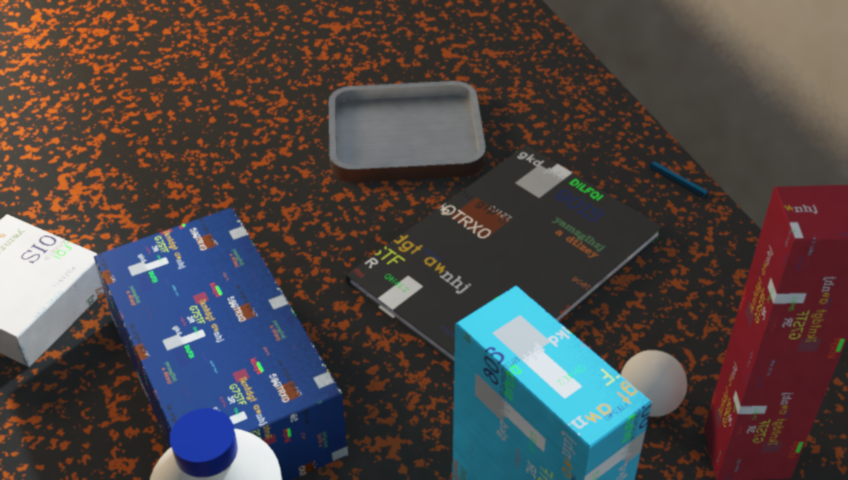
measured depth of the box at 40,288: 28.7 in
which farther the book at 504,248 vs the spot at 192,446: the book at 504,248
viewer distance to the tray at 405,132: 34.5 in
the spot at 309,82 behind the spot at 424,311 (depth): 7.4 in
the spot at 87,314 distance from lens: 29.7 in
the spot at 177,107 or the spot at 160,429 in front: the spot at 160,429
the spot at 143,475 z-depth: 26.2 in
3D distance between the book at 504,248 and the box at 40,288: 12.1 in
